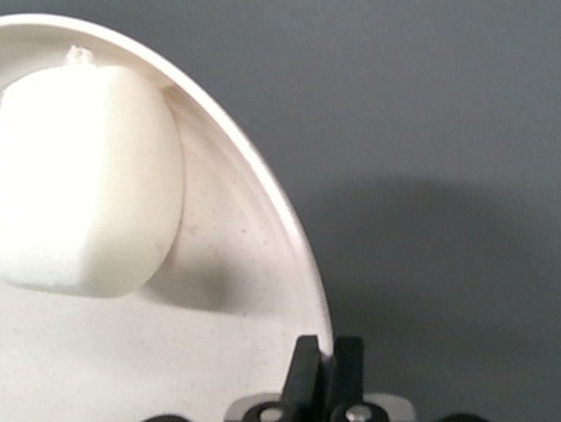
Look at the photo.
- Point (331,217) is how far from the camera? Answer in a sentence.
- The z-distance from the camera to point (331,217) is 33.0 cm.
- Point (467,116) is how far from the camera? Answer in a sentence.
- The z-distance from the camera to point (467,116) is 28.9 cm.
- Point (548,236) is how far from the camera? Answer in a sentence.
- The z-distance from the camera to point (548,236) is 28.2 cm.
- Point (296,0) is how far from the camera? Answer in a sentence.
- The z-distance from the camera to point (296,0) is 31.9 cm.
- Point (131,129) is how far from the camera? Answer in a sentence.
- The z-distance from the camera to point (131,129) is 16.1 cm.
